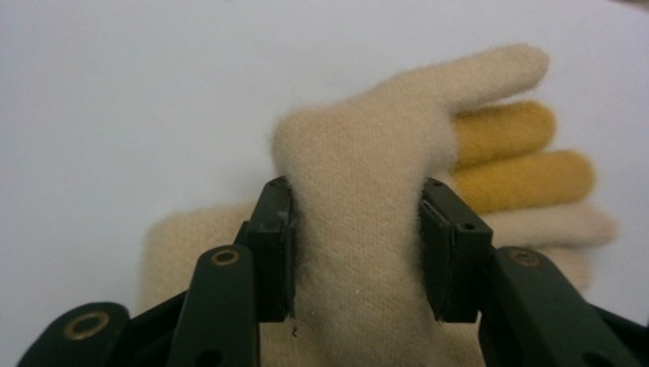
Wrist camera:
Estimate depth: the point at (400, 306). Reply in plain English.
Answer:
0.086 metres, roughly.
Work out how far the point at (17, 69) is from the camera's viewpoint. Reply in plain English.
Answer:
I'd estimate 0.170 metres.
what depth is the point at (597, 97) at
Reply in plain English.
Answer:
It's 0.164 metres away.
The point at (626, 84) is how far from the camera? Reply in plain English.
Answer:
Its depth is about 0.168 metres.
For the log: distance between the point at (400, 306) and the point at (626, 84)? Reply in plain English.
Answer:
Estimated: 0.178 metres.
Let me know the depth of the point at (280, 285). Reply in plain English.
Answer:
Its depth is about 0.077 metres.
how far is it the point at (176, 71) to the point at (280, 285)
Reply in plain English.
Answer:
Straight line: 0.141 metres.
Distance of the point at (42, 45) relative to the point at (17, 69)? Reply in plain English.
Answer:
Just about 0.019 metres.
